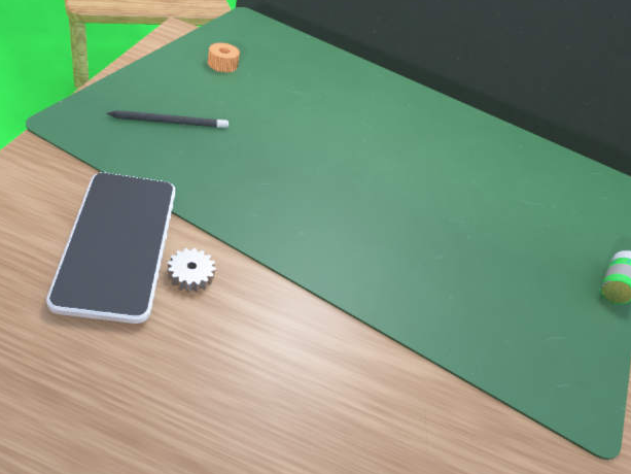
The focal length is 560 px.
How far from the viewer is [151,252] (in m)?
0.43

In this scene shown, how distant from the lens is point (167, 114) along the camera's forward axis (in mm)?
561

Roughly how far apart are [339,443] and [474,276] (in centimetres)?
21.3

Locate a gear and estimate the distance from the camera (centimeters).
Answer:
[190, 270], 42.8 centimeters

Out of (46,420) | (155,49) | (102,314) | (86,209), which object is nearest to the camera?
(46,420)

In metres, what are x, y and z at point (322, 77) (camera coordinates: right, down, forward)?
(0.008, -0.197, 0.699)

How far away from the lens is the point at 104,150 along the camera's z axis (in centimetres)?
51.3

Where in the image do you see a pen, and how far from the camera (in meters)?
(169,119), 0.559 meters

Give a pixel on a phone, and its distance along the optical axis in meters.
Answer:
(114, 250), 0.423 meters

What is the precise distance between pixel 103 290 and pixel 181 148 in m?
0.19

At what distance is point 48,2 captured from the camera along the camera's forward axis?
2.26 meters

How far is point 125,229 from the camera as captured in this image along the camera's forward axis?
44.1 centimetres

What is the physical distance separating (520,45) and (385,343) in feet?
2.19

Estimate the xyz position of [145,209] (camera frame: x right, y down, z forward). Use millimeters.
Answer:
(-144, -23, 461)

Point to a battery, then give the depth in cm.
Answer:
[623,277], 51.9 cm

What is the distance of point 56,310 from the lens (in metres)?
0.38

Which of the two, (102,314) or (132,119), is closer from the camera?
(102,314)

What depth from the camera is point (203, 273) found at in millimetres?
429

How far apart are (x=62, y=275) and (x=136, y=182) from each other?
0.12 m

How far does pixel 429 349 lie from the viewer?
44.2 cm
